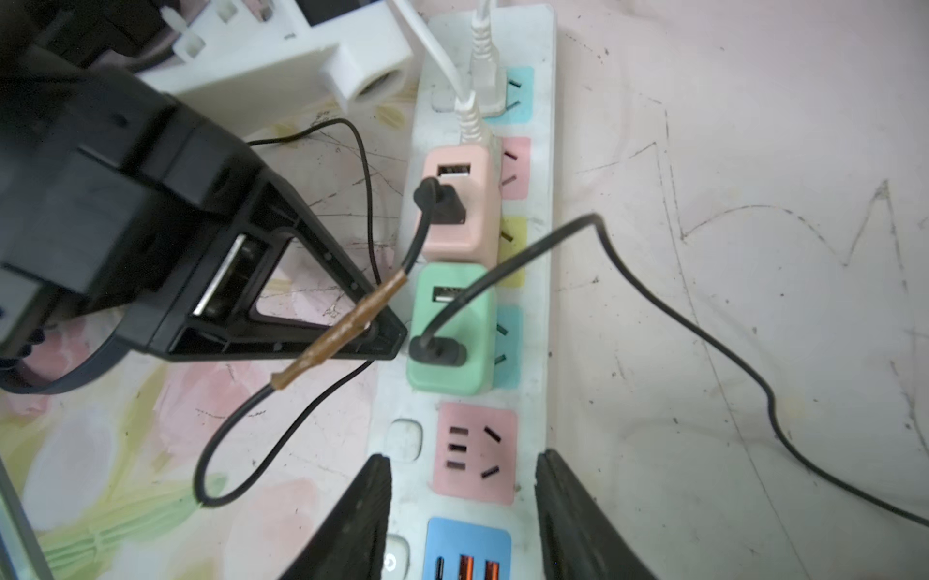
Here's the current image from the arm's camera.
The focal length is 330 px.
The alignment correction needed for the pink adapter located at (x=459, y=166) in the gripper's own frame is 1 millimeter left and 71 millimeters up.
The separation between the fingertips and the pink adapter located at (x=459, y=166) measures 98 millimeters.
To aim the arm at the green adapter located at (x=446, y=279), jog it 5 millimeters left and 40 millimeters up.
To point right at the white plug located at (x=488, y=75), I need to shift 13 millimeters right and 103 millimeters up.
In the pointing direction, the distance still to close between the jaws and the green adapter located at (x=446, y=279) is 39 millimeters.
